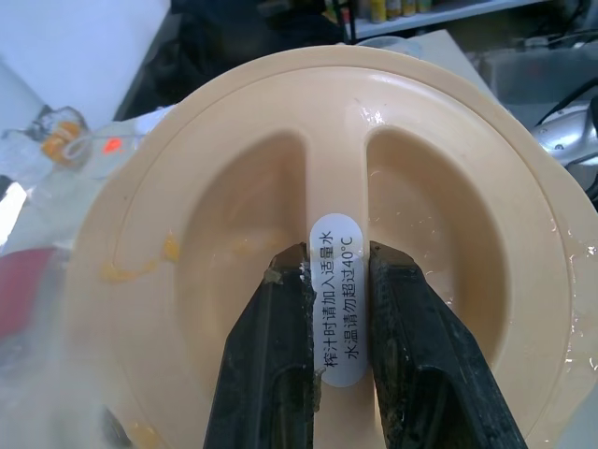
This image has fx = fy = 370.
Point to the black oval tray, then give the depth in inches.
Not in the image.
